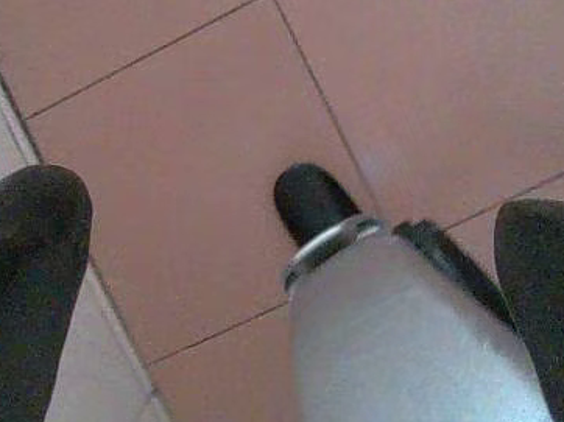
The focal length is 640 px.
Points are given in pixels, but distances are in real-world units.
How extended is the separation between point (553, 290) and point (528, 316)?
10 mm

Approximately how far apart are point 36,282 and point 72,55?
2.136 feet

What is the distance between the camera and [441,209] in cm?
64.1

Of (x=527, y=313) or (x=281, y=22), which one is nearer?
(x=527, y=313)

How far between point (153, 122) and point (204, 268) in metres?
0.163

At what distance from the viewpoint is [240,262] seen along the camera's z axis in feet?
2.182

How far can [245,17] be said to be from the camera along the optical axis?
637 millimetres

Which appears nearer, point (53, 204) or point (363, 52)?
point (53, 204)

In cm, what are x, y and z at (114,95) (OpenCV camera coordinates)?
(-17.8, -12.3, 66.3)

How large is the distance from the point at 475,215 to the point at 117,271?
0.377 meters

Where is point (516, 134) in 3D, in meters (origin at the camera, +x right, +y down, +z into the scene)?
(0.229, -0.075, 0.626)

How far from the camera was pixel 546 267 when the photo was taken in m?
0.092

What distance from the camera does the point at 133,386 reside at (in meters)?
0.660

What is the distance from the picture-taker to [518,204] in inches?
3.96

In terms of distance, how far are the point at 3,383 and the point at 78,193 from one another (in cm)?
3.3

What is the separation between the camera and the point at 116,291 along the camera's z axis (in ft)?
2.255

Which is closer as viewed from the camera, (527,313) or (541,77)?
(527,313)

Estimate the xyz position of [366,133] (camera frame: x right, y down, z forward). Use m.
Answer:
(0.085, -0.079, 0.639)

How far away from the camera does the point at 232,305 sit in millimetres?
671

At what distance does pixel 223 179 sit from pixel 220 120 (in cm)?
6.1

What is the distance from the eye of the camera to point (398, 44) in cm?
62.6
